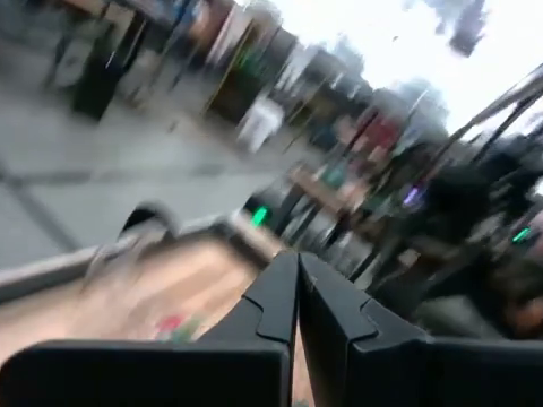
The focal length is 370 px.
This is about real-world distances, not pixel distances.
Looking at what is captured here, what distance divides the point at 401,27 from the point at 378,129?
1.311 meters

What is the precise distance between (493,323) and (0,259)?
2226mm

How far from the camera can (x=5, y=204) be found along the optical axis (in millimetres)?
1745

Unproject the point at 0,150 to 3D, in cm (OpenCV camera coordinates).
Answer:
(-157.0, -30.5, 208.0)

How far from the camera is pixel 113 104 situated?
3777mm

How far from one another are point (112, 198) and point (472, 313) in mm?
2156

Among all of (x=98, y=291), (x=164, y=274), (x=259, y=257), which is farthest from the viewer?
(x=259, y=257)

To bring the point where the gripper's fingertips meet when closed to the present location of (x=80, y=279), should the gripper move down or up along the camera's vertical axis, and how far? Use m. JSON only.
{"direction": "down", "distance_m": 0.081}

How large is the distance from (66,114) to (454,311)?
3.113 metres

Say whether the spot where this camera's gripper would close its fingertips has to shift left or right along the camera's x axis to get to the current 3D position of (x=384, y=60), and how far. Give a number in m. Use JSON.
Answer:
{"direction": "right", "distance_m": 1.462}

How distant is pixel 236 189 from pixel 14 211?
223.4 cm

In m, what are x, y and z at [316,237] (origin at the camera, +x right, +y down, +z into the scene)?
(0.358, 0.278, 2.955)

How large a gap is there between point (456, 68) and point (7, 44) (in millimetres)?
4980

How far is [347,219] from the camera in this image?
170.9 centimetres

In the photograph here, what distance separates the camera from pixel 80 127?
2926 millimetres

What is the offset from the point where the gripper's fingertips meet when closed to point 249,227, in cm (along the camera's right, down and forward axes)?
(-6.2, 3.9, 78.0)

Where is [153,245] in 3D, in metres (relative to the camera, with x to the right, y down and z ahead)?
(-0.198, 0.071, 0.608)

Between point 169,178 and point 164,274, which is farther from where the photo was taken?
point 169,178

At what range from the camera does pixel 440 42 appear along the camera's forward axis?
4557 mm

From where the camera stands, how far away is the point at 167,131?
4041 mm

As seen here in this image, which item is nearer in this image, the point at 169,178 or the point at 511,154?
the point at 511,154

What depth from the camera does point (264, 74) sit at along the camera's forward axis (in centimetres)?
522.5

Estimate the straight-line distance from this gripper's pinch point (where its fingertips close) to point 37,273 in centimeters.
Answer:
43.7

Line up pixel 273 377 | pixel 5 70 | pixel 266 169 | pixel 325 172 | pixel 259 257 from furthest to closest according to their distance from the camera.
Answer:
pixel 266 169 > pixel 5 70 > pixel 325 172 > pixel 259 257 > pixel 273 377

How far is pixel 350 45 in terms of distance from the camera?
16.085 ft

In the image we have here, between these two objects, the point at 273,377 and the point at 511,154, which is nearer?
the point at 273,377

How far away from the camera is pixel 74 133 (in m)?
2.771
